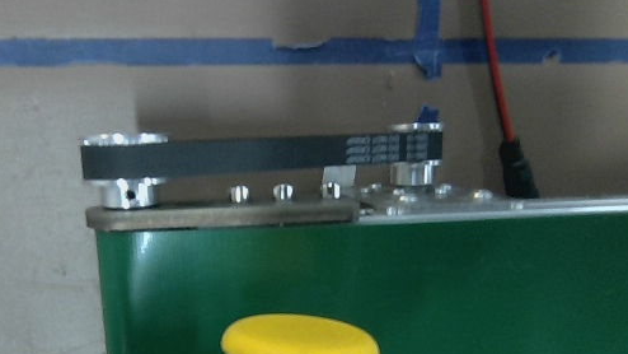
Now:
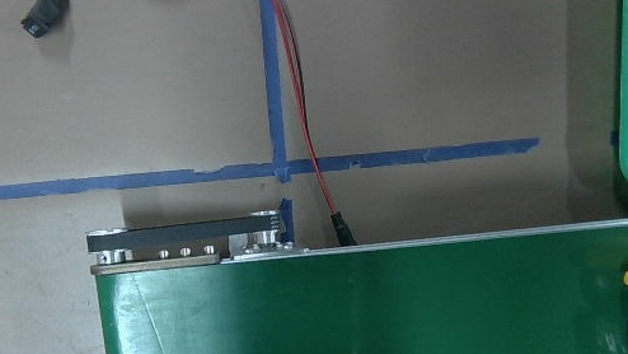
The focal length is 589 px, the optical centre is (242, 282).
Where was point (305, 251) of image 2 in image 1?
[521, 207]
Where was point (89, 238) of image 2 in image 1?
[88, 152]
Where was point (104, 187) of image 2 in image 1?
[104, 60]
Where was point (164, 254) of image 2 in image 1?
[241, 193]
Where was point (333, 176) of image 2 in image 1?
[514, 73]
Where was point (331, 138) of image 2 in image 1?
[519, 4]
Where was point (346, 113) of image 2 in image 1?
out of view
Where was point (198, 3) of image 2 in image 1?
out of view
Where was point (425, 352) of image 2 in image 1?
out of view
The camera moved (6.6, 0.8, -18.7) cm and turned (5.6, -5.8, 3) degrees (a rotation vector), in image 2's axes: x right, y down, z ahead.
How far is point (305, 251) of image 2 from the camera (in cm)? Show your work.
Same point in image 1: (521, 207)
Lens distortion: small
Corrected for the turn = (521, 207) rotated by (-5.6, 5.8, -3) degrees = (592, 246)
Parallax in x = 592 − 305 = 287 px
Pixels from centre = 592 − 242 = 350 px
Depth = (focal length × move right − pixels from centre × move ahead) / parallax = (589 × 6.6 − 350 × (-18.7)) / 287 = (3887.4 − (-6545)) / 287 = 10432.4 / 287 = 36.3 cm
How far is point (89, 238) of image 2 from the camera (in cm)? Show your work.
Same point in image 1: (88, 152)
Lens distortion: small
Corrected for the turn = (88, 152) rotated by (-5.6, 5.8, -3) degrees = (147, 220)
Parallax in x = 147 − 89 = 58 px
Pixels from centre = 147 − 242 = -95 px
Depth = (focal length × move right − pixels from centre × move ahead) / parallax = (589 × 6.6 − (-95) × (-18.7)) / 58 = (3887.4 − 1776.5) / 58 = 2110.9 / 58 = 36.4 cm
